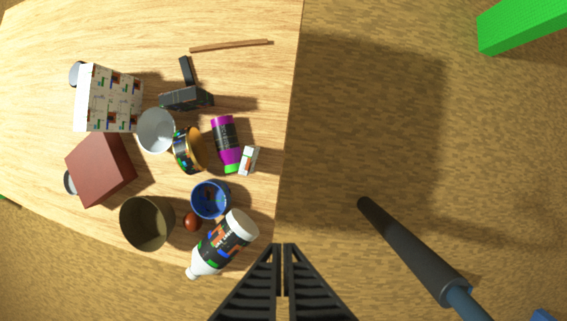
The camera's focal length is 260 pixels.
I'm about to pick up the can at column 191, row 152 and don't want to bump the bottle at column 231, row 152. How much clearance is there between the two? Approximately 0.02 m
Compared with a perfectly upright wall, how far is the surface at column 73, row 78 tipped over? Approximately 90°
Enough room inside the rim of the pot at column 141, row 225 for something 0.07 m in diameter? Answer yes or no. Yes
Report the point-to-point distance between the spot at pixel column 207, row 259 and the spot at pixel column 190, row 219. Approximately 0.08 m
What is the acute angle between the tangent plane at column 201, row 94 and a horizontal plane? Approximately 90°
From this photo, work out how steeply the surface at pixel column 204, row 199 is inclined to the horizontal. Approximately 1°
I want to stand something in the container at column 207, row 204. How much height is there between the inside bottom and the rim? Approximately 0.04 m
